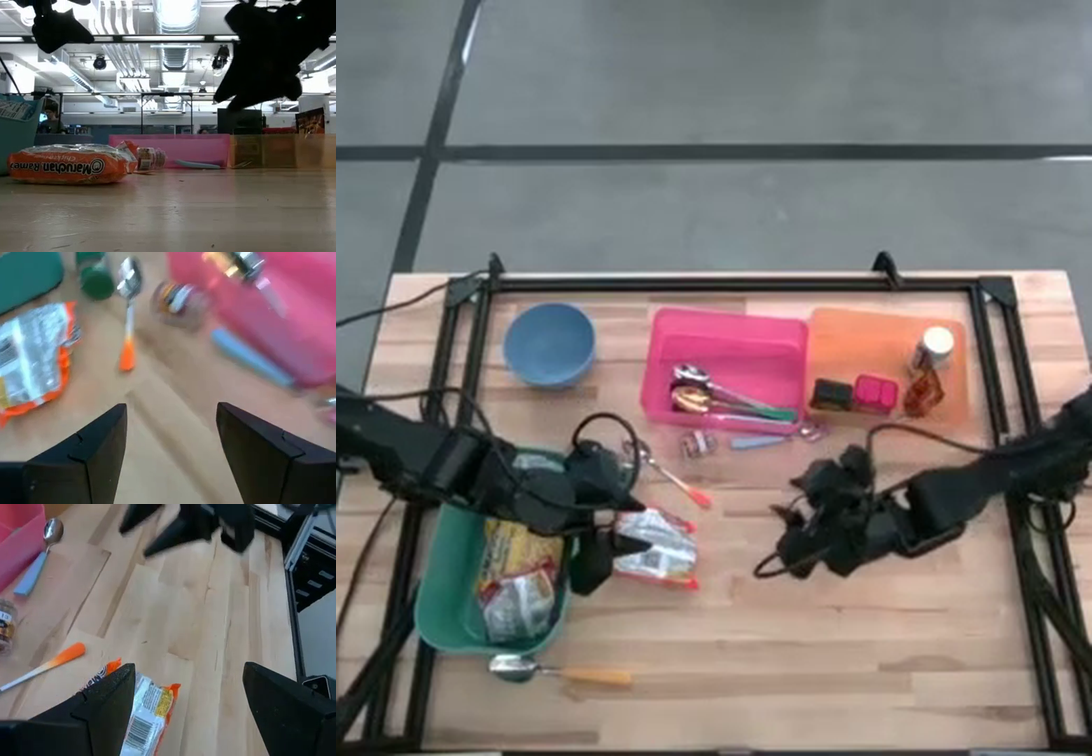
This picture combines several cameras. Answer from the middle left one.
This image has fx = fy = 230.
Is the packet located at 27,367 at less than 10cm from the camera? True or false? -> false
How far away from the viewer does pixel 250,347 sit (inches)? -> 9.6in.
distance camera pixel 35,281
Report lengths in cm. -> The camera is 29.9cm from pixel 35,281.
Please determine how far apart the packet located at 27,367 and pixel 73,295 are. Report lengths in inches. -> Roughly 5.8in.
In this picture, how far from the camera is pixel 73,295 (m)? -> Close to 0.317m.
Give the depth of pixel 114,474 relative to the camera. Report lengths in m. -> Roughly 0.083m.
